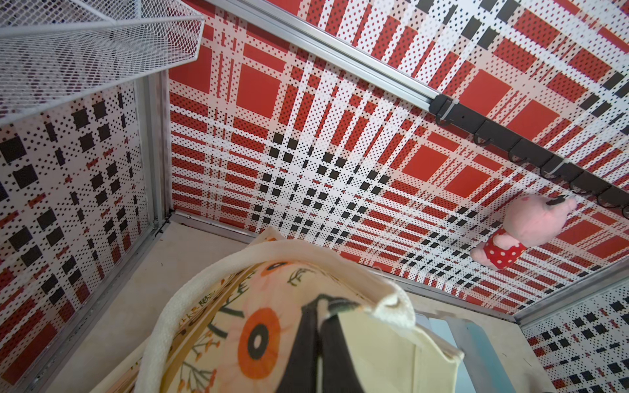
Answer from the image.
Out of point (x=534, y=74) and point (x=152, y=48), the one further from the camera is point (x=534, y=74).
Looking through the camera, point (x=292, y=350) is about 69 mm away.
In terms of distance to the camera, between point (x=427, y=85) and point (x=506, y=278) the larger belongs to point (x=506, y=278).
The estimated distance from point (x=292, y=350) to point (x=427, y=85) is 410 mm.
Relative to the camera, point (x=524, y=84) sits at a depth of 369 mm.
